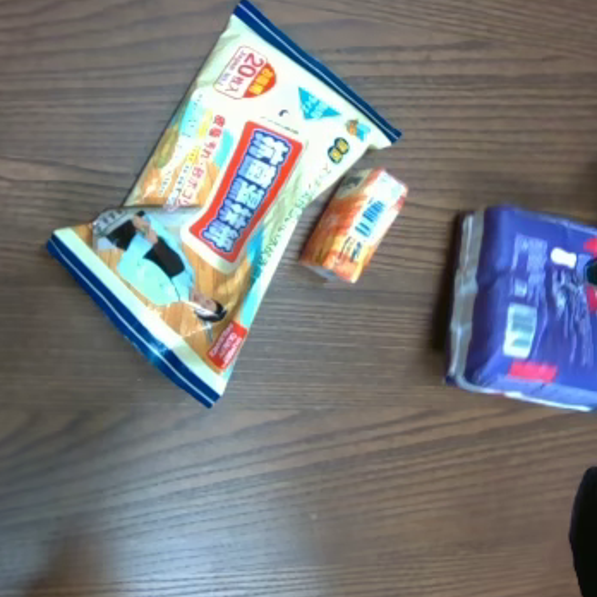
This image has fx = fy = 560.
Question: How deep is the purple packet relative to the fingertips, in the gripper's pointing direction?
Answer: ~260 millimeters

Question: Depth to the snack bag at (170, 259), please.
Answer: ~333 millimeters

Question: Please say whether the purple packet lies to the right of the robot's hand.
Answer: yes

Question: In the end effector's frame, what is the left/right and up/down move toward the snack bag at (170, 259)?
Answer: 59 millimeters left / 52 millimeters down

